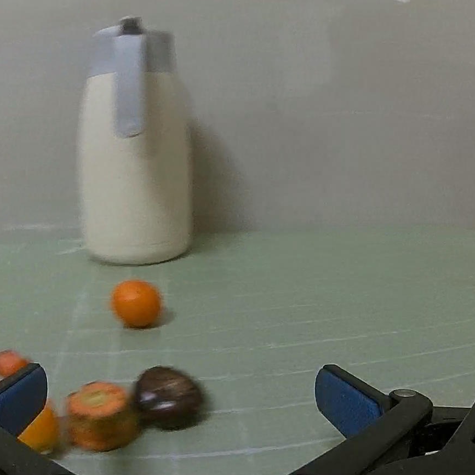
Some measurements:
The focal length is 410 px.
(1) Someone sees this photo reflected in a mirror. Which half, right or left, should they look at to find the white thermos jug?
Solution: right
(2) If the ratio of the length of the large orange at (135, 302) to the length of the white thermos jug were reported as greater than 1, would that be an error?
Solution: yes
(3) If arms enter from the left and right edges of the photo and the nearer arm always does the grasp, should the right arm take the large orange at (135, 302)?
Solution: no
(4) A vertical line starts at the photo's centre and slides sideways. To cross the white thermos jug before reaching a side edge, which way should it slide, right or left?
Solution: left
